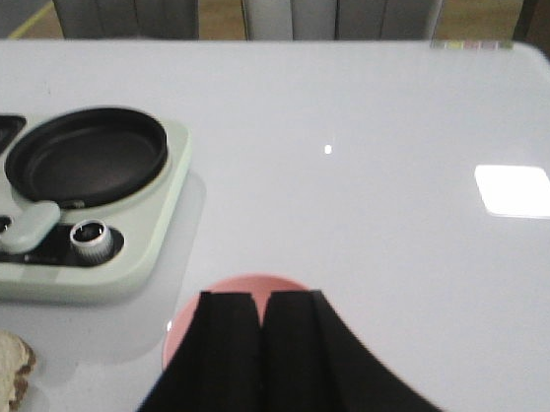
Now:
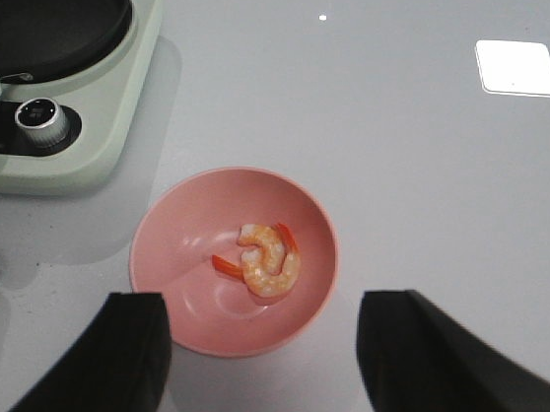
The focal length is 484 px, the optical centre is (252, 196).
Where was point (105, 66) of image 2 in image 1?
[144, 194]
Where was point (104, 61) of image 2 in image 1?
[144, 190]
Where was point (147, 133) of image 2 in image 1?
[175, 249]
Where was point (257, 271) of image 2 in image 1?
hidden
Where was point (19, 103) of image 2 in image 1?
[72, 225]
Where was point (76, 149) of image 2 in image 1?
[118, 261]
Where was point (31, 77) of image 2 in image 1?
[82, 204]
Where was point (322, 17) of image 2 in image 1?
[328, 149]
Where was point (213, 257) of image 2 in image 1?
hidden
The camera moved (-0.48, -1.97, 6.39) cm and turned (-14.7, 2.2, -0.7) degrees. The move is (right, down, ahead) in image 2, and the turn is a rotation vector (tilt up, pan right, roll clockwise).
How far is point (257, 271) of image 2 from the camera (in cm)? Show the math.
Match in image 1: hidden, so can't triangulate
Estimated depth ≈ 34.8 cm
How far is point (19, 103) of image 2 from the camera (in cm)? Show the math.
Match in image 1: (72, 225)
Lens distortion: small
Without the rotation = (72, 225) rotated by (14.7, -2.2, 0.7) degrees = (47, 97)
Disparity in x = 47 − 19 = 28 px
Pixels from centre = 47 − 252 = -205 px
Depth = (focal length × move right − pixels from centre × move ahead) / disparity = (484 × (-0.48) − (-205) × 6.39) / 28 = (-232.32 − (-1309.95)) / 28 = 1077.63 / 28 = 38.5 cm
